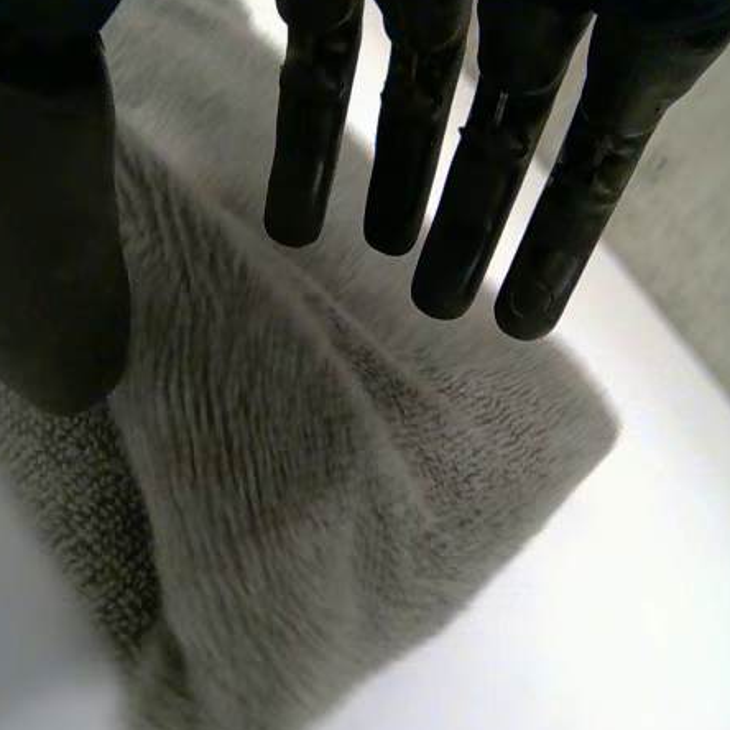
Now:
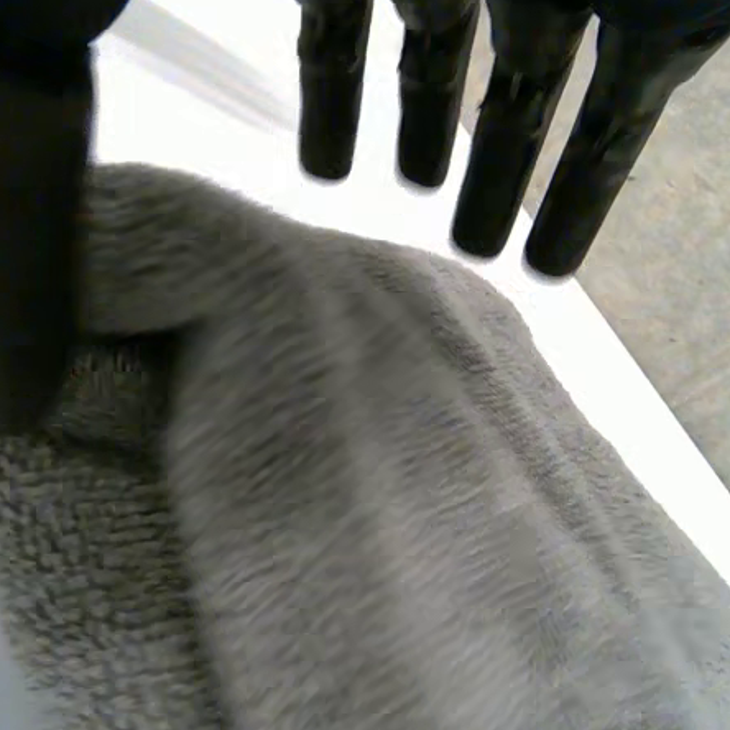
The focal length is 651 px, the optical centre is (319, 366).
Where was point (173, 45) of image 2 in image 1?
out of view
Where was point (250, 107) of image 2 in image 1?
out of view
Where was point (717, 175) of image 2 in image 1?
out of view
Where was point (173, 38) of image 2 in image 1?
out of view
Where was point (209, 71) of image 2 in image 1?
out of view
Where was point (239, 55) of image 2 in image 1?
out of view
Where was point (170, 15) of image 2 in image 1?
out of view
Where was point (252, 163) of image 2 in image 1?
out of view
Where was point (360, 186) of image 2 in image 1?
out of view
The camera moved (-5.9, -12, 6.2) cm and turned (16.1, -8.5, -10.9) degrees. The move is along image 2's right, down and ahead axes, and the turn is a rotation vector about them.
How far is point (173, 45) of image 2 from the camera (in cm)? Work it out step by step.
Same point in image 1: out of view, so can't triangulate
Depth by eye ≈ 36.5 cm
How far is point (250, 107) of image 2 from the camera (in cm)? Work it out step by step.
Same point in image 1: out of view, so can't triangulate
Depth by eye ≈ 38.2 cm
